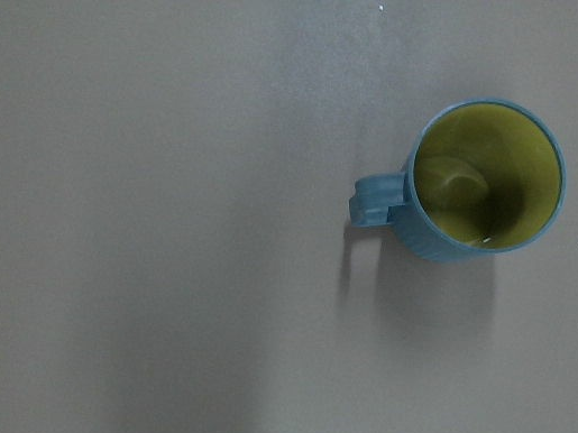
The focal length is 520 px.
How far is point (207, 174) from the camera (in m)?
0.354
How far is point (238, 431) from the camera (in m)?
0.343
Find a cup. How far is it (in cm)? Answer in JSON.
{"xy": [479, 185], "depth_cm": 36.6}
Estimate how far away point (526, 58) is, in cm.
38.1
